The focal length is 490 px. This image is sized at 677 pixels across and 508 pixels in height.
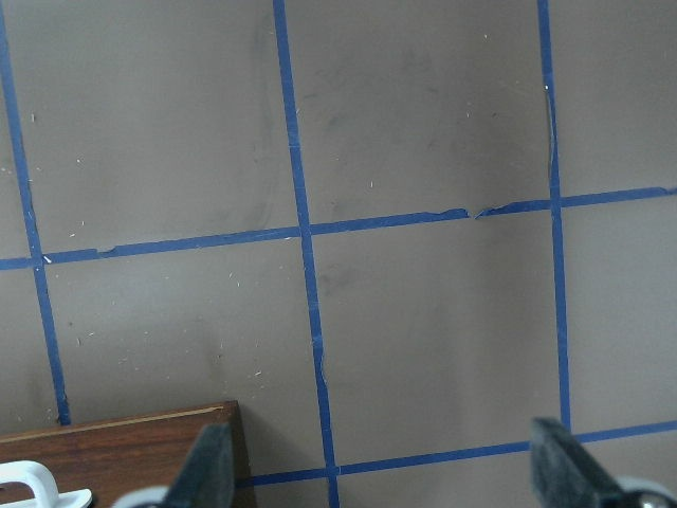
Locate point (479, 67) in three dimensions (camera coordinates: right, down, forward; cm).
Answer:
(12.7, -17.1, 44.6)

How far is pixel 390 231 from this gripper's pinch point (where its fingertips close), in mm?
311

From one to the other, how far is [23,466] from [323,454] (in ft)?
0.831

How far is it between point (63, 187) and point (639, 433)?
60.4 centimetres

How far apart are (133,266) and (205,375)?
0.122m

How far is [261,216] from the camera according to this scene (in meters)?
0.451

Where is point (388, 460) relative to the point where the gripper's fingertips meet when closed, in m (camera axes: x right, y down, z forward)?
(0.036, 0.145, 0.325)

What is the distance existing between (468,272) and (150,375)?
1.035ft

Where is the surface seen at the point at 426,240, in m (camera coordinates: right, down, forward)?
(0.082, -0.014, 0.462)

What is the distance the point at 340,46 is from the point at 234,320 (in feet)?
0.877

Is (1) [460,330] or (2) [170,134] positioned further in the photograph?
(1) [460,330]

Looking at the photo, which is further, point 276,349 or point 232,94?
point 276,349

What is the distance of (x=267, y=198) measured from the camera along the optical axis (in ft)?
1.475

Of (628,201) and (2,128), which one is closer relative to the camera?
(2,128)

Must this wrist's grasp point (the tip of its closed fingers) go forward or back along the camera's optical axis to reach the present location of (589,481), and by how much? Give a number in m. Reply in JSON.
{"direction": "back", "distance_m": 0.050}

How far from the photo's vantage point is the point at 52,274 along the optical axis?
448 millimetres

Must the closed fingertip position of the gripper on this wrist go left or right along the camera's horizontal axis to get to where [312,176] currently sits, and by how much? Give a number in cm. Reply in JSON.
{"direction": "left", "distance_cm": 3.7}

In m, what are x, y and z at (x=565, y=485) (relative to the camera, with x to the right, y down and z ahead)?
(0.056, 0.057, 0.122)

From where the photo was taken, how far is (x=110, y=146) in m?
0.437

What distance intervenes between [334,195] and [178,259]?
6.13 inches

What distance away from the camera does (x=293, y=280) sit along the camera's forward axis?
460 millimetres

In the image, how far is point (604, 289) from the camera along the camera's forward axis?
1.563 ft

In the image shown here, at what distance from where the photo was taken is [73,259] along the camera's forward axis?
0.447m

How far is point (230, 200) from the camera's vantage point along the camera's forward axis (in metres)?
0.448

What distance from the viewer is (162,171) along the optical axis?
1.450ft
